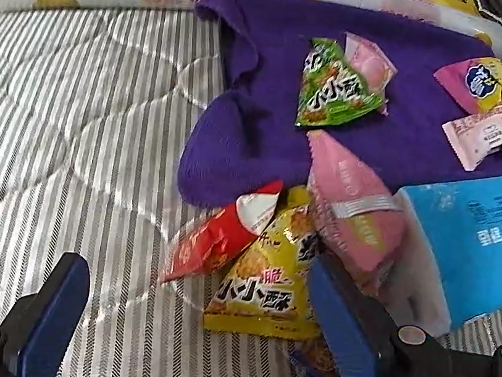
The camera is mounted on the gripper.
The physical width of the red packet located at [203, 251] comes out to 2.3 centimeters.
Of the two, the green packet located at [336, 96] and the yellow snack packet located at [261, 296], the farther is the green packet.
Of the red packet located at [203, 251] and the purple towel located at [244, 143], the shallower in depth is the red packet.
